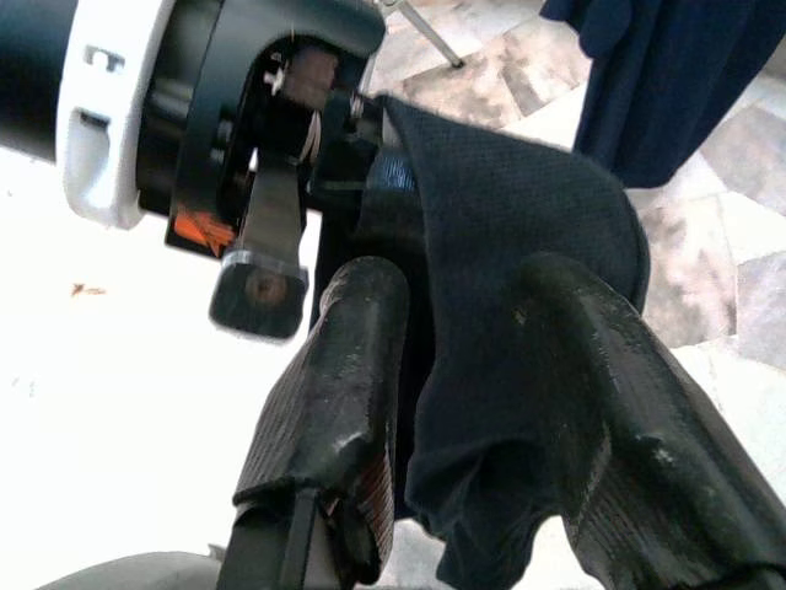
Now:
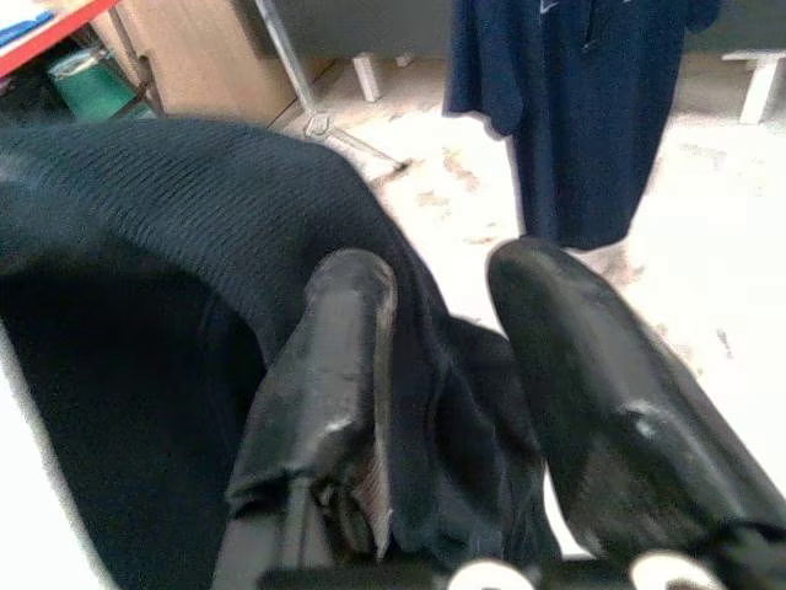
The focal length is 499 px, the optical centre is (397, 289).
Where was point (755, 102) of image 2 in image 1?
out of view
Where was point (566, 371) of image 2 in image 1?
on the gripper
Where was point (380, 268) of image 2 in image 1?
on the gripper
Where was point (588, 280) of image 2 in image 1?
on the gripper
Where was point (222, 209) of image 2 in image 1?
moved
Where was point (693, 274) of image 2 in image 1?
[731, 241]
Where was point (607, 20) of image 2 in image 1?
out of view
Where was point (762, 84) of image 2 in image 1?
out of view
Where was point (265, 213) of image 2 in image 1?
moved
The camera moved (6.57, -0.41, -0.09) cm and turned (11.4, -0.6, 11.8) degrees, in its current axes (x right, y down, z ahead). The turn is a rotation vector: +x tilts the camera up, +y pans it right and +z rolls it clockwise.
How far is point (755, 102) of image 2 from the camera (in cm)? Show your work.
Same point in image 1: out of view, so can't triangulate
Estimated depth: about 109.1 cm
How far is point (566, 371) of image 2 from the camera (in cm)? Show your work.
Same point in image 1: it moves with the camera, so can't triangulate
Estimated depth: about 6.6 cm
